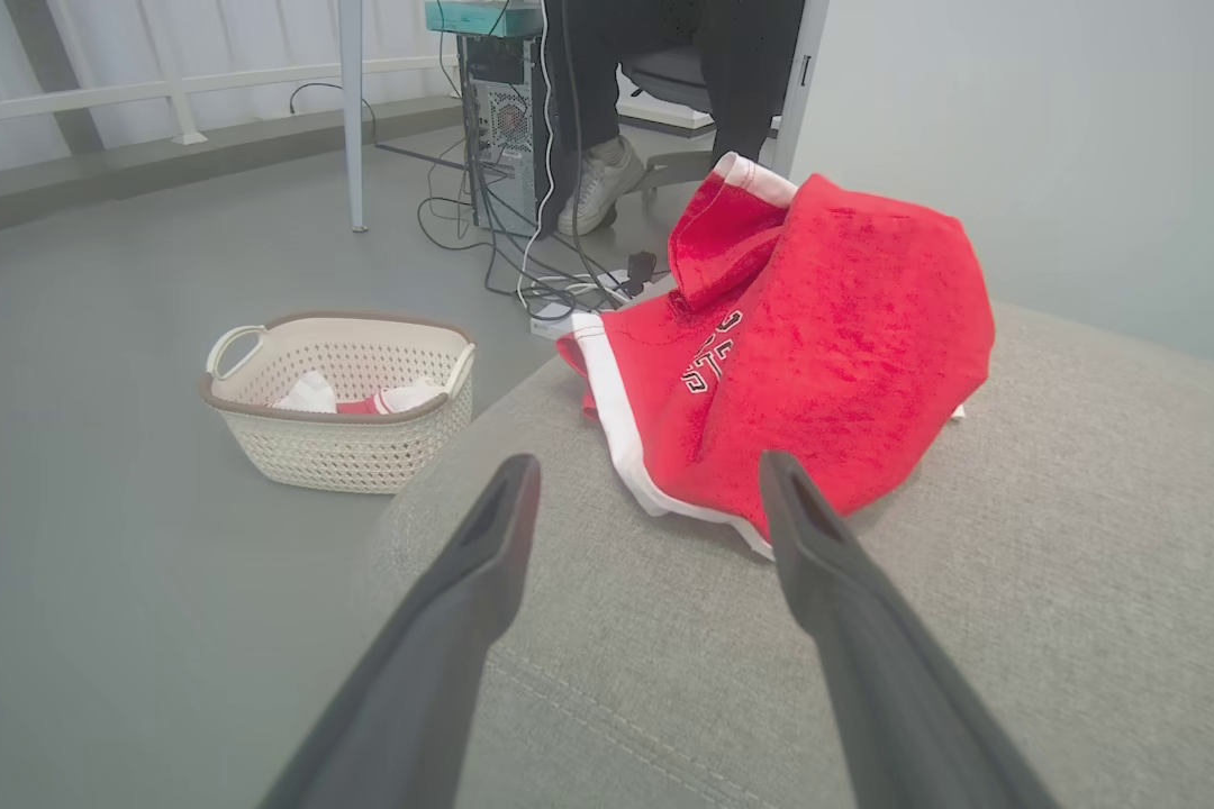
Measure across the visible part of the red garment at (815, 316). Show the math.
Real size ≈ 18.8 cm
Edges: (641, 503), (921, 205)
Size in the image = sqrt((921 - 641)^2 + (503 - 205)^2) = 409 px
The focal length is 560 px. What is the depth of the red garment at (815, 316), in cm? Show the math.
Distance from the camera = focal length * real size / size in the image = 560 * 18.8 / 409 = 25.7 cm
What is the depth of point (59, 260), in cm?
113.1
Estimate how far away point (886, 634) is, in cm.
6.7
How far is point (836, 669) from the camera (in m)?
0.071
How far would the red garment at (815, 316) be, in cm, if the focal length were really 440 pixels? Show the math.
Distance from the camera = focal length * real size / size in the image = 440 * 18.8 / 409 = 20.2 cm
